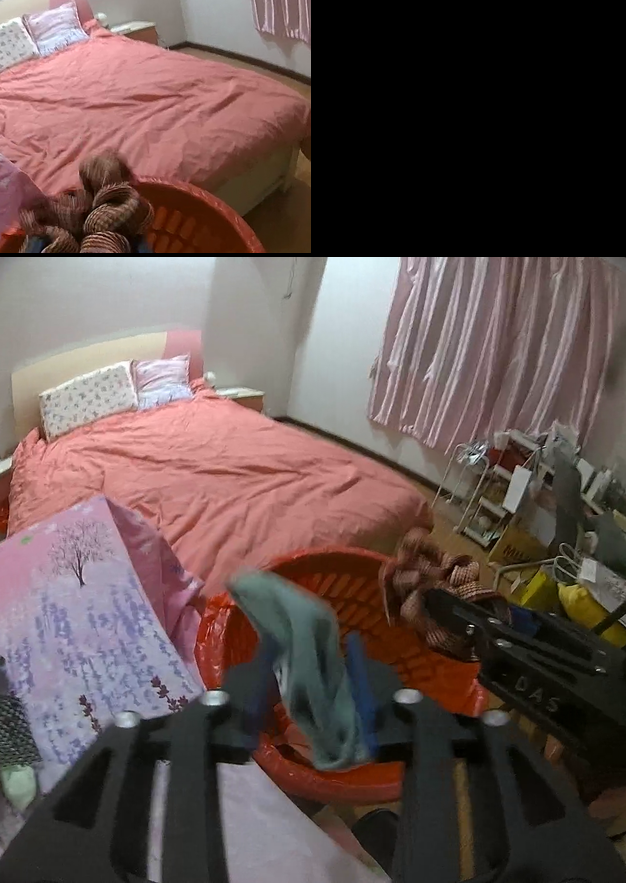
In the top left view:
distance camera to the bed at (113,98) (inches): 43.8
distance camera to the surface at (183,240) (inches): 12.4
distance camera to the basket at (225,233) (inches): 9.8
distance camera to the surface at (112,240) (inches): 3.8
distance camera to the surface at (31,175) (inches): 29.1
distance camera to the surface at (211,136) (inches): 30.7
